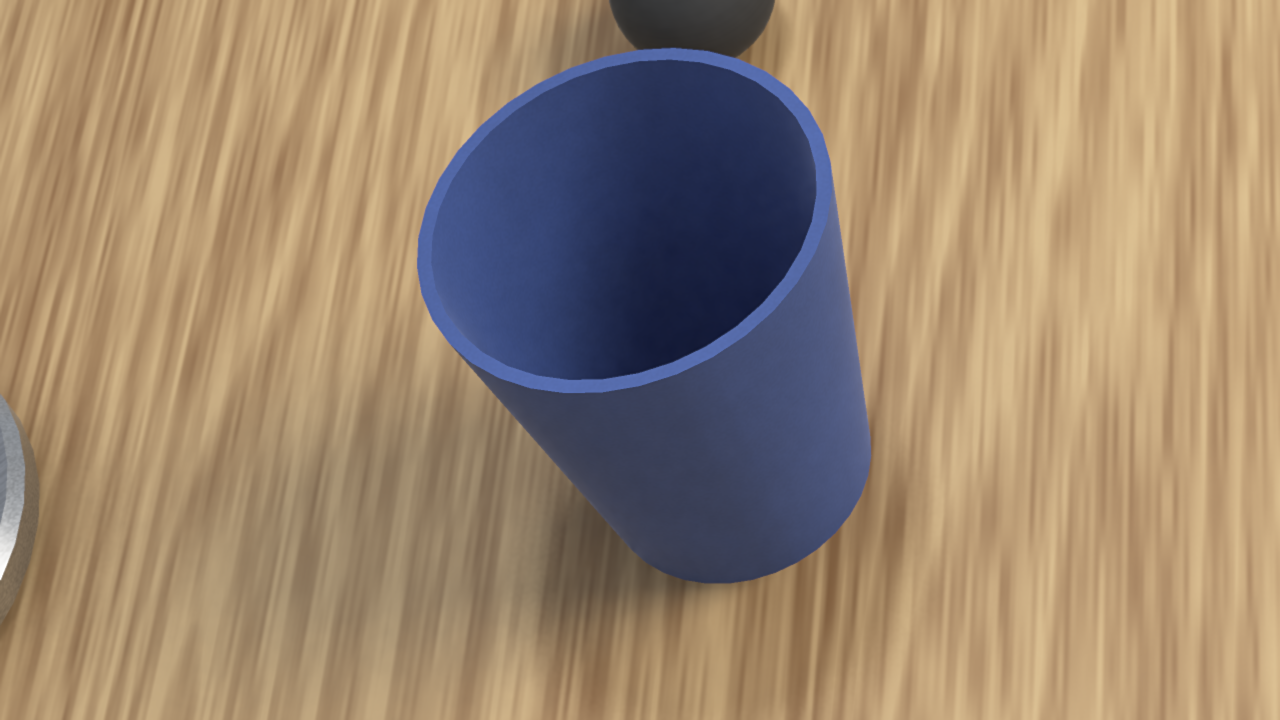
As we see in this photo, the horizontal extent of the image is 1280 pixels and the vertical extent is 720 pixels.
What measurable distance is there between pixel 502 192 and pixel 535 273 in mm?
22

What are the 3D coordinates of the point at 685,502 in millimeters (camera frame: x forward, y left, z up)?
(644, -9, -29)

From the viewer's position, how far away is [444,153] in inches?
30.46

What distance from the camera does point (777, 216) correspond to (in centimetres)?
66.5

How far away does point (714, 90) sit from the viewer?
647 millimetres

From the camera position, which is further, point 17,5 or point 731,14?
point 17,5

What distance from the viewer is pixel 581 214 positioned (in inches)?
26.44

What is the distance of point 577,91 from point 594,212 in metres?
0.031

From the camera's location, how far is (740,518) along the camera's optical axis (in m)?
0.653

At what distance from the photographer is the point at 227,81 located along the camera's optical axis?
0.809 meters

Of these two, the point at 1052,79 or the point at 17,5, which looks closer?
the point at 1052,79

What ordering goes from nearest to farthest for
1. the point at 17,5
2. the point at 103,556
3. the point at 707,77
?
1. the point at 707,77
2. the point at 103,556
3. the point at 17,5

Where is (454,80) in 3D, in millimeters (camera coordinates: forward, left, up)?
(787, 46, 69)

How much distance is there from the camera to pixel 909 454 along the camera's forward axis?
0.685 metres

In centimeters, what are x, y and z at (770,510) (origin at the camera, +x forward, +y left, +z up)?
(65.4, -2.7, -3.1)

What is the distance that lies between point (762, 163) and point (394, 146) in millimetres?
151

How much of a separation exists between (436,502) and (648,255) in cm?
7.7

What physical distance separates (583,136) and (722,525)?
0.279ft

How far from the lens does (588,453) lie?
2.065 ft

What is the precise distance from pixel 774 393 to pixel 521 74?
186mm

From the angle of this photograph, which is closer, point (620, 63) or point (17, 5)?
point (620, 63)

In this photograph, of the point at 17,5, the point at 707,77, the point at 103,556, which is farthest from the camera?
the point at 17,5

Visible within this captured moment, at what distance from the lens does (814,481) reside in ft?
2.154
